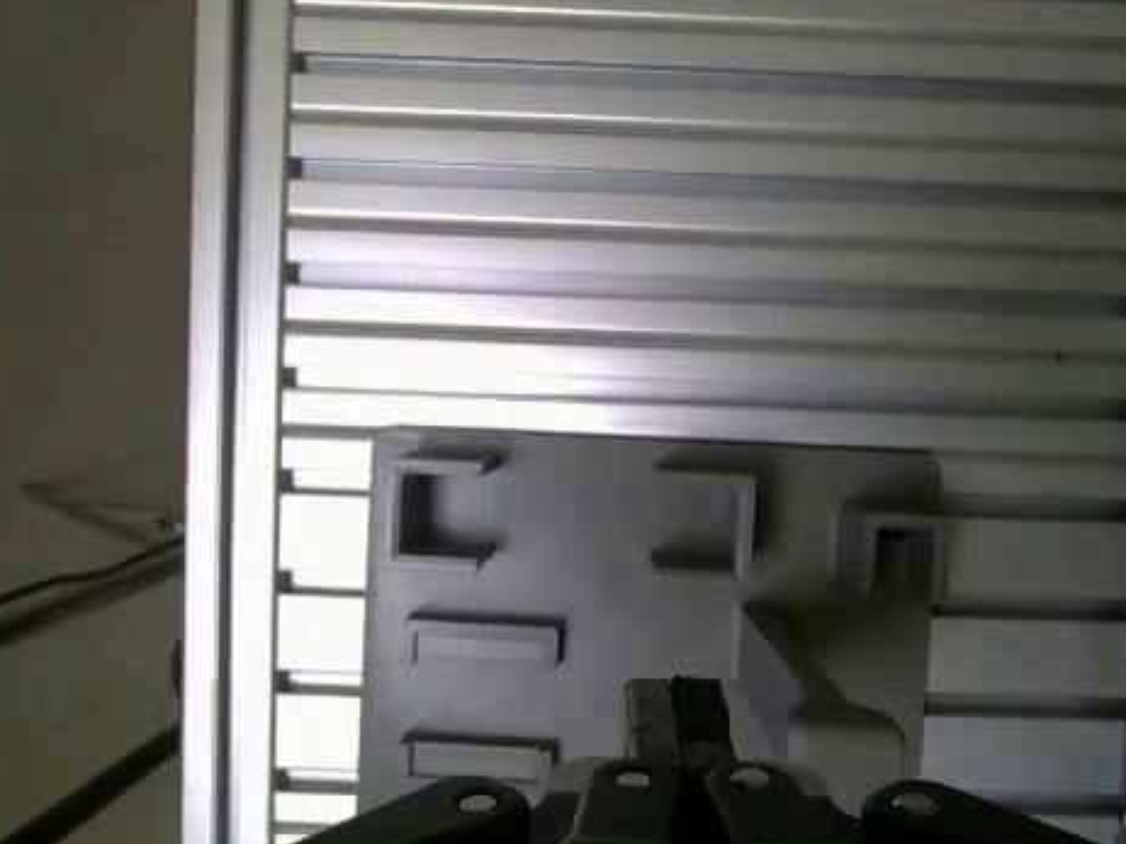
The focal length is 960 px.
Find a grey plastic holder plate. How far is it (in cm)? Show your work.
Location: (553, 567)
Opposite edges: (369, 617), (927, 639)
Size in pixels = √((927 - 369)² + (639 - 617)²) = 558 px
Real size ≈ 21.5 cm
Distance from the camera = focal length · real size / size in pixels = 960 · 21.5 / 558 = 37.0 cm
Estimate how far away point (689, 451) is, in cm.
36.7
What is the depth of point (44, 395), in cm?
116.6
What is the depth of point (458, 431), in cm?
36.8
